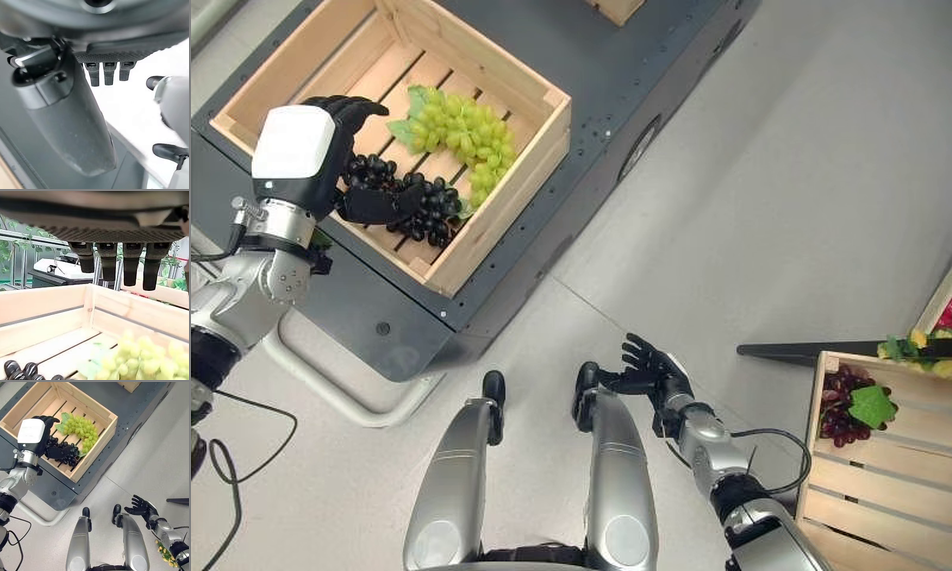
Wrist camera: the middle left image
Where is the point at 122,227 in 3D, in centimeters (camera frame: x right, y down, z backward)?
(1.0, -2.1, -6.4)

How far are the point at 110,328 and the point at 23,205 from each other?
1.387 ft

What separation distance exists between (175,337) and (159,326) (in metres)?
0.042

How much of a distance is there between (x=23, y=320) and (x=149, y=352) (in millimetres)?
257

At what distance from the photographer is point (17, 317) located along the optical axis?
36.3 cm

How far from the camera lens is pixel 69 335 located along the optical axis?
433mm

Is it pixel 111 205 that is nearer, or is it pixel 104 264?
pixel 111 205

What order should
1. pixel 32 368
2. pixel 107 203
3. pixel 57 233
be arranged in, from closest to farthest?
pixel 107 203, pixel 57 233, pixel 32 368

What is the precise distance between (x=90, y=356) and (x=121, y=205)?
33.0 cm

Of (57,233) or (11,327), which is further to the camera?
(11,327)

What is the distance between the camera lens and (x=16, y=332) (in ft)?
1.192

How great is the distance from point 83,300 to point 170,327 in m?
0.244

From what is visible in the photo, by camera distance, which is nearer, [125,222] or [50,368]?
[125,222]

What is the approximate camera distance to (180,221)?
5.9 cm

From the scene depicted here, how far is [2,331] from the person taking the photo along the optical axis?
0.345 metres

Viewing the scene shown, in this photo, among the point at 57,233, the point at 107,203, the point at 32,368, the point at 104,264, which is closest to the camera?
the point at 107,203

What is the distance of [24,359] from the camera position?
33.2cm

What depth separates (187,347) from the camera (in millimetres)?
336

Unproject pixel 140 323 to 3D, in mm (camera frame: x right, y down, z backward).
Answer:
(111, 92, -402)

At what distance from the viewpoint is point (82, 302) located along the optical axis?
1.607ft

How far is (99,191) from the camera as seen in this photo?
0.052m

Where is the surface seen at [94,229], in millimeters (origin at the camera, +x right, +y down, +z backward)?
(0, -21, -67)
